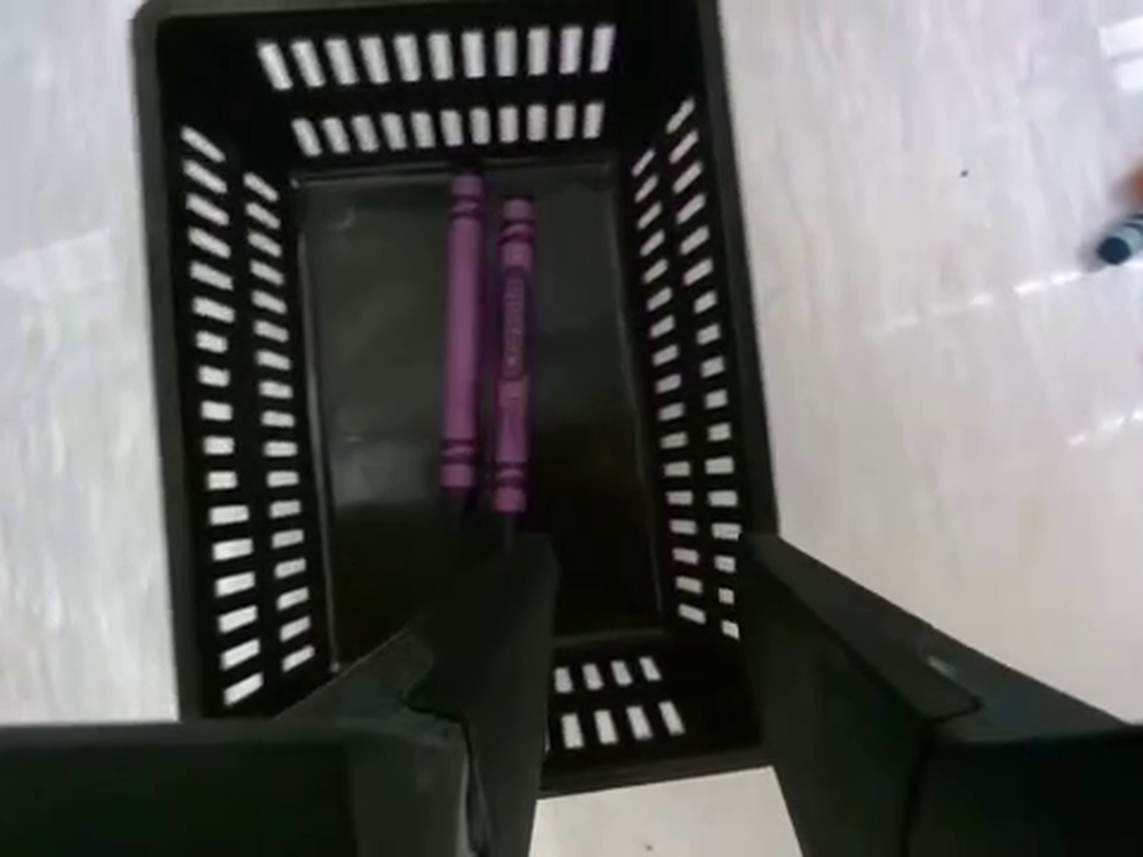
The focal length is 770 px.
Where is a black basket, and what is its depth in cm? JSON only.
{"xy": [320, 105], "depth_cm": 17.1}
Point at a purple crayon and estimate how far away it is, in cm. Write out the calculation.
Position in the image: (467, 198)
Edge pixels: (458, 503), (468, 175)
Size in pixels = sqrt((468 - 458)**2 + (503 - 175)**2) = 328 px
Actual size ~ 8.3 cm
Distance = focal length * actual size / size in pixels = 770 * 8.3 / 328 = 19.5 cm
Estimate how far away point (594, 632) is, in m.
0.192
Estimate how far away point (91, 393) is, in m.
0.189
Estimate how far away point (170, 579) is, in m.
0.135
